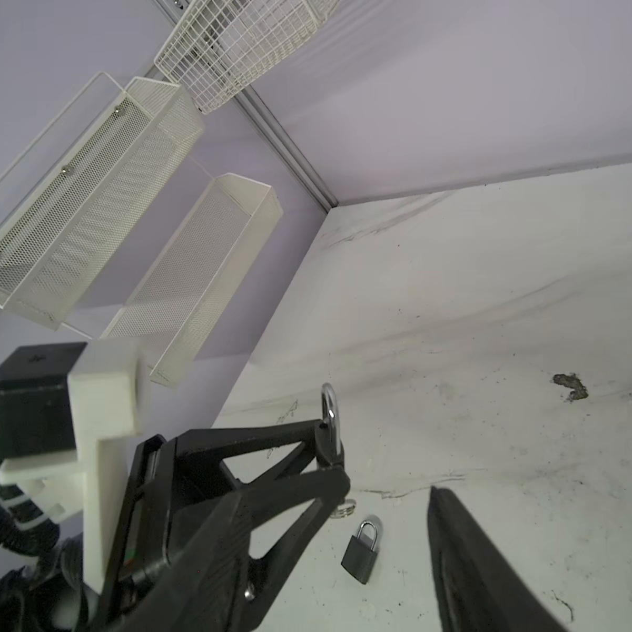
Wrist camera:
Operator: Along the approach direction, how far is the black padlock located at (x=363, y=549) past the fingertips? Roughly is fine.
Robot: That'd be 16 cm.
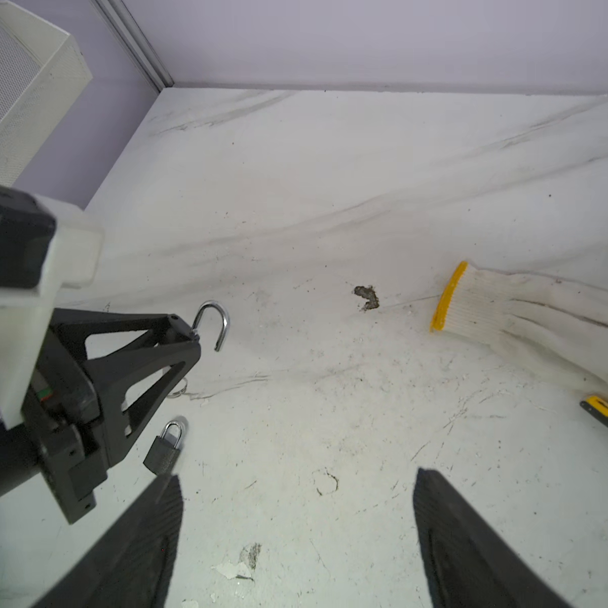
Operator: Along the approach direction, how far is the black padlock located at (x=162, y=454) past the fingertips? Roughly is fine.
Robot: That'd be 18 cm.
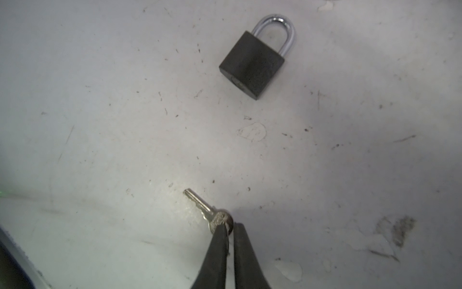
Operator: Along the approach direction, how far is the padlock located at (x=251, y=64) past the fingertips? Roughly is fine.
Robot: That'd be 5 cm.
